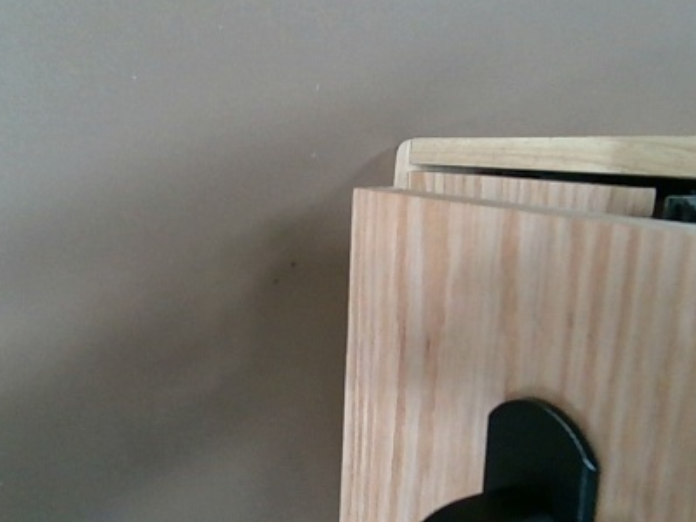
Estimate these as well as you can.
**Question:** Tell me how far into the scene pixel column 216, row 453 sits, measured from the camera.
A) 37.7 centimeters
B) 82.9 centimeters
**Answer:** A

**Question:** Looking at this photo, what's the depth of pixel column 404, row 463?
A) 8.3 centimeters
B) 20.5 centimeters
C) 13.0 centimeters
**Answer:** B

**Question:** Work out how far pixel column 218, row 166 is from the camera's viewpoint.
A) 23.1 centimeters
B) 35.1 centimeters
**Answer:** B

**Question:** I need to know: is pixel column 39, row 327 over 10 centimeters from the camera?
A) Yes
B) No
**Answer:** A

